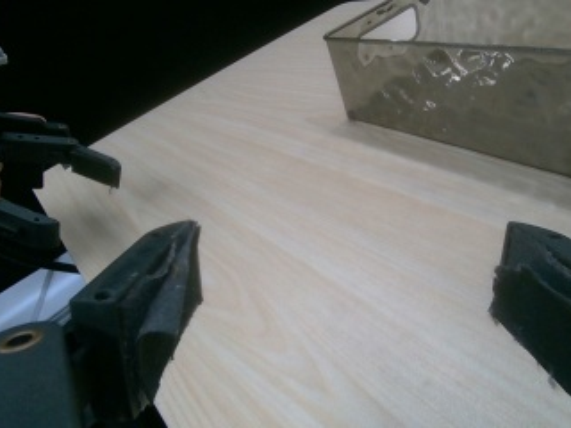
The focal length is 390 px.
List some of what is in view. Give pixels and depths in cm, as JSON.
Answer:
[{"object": "bin", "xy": [486, 88], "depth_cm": 22.0}]

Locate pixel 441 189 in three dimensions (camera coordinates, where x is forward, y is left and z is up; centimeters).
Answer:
(24.6, -10.2, 1.6)

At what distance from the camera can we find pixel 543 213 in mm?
205

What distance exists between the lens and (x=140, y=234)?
32.6 cm

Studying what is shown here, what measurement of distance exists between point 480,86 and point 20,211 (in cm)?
29.4

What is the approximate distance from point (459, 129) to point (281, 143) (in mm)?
164

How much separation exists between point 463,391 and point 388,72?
0.214 metres

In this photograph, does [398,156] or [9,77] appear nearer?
[398,156]

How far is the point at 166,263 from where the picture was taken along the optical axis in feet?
0.267

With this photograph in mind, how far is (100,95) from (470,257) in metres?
1.258

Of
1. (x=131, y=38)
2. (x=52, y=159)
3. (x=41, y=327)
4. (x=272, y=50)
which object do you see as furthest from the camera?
(x=131, y=38)

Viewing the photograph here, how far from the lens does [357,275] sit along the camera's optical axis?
21.8 cm

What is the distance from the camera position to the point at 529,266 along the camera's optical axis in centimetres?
8.1

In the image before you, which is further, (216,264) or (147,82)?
(147,82)

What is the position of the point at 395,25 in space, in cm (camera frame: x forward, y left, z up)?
(35.6, -10.3, 17.7)

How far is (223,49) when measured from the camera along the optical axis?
4.612ft

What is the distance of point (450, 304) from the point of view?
7.28 inches

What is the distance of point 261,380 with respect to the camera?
0.190 metres
